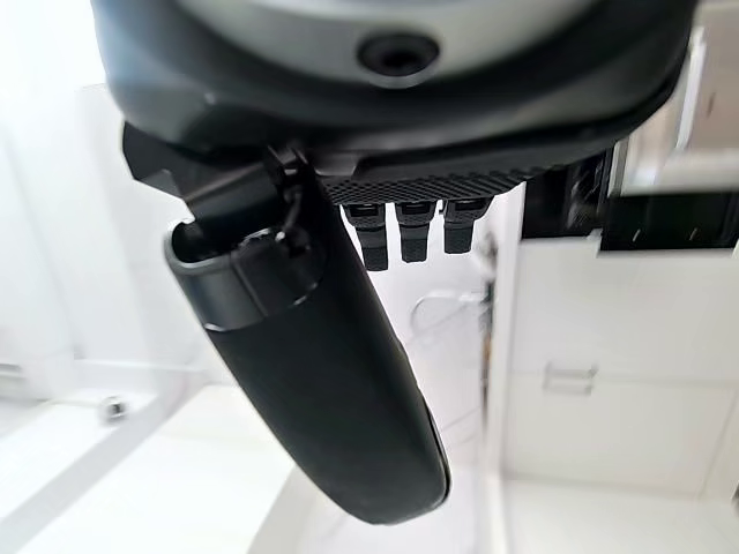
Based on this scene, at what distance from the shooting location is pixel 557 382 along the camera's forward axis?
1088 mm

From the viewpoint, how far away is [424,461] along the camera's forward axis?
92mm

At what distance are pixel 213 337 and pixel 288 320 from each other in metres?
0.017

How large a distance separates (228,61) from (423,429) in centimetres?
8.6

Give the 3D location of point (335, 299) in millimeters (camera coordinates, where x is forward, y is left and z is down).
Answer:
(70, 7, 2)

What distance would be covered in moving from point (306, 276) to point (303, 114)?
28 mm

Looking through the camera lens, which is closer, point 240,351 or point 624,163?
point 240,351

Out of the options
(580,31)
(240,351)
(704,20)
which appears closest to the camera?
(580,31)

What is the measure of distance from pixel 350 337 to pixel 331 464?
3.5 cm

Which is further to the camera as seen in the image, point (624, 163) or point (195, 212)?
point (624, 163)

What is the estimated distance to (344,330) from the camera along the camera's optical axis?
72 mm

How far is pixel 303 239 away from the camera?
2.55 inches

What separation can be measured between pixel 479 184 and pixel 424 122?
0.029m

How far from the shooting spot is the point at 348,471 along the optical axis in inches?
3.41

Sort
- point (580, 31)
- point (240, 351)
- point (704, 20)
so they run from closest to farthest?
point (580, 31) → point (240, 351) → point (704, 20)

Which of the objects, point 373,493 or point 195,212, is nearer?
point 195,212

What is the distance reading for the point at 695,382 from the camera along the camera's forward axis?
38.94 inches

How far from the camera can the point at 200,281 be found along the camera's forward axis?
6.5 cm

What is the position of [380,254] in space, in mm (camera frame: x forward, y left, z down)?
(170, -6, -17)

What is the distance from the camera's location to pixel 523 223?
0.950 meters

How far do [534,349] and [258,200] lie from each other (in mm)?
1158

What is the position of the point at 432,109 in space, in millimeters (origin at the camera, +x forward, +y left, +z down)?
(51, -9, -27)

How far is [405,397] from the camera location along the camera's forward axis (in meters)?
0.084
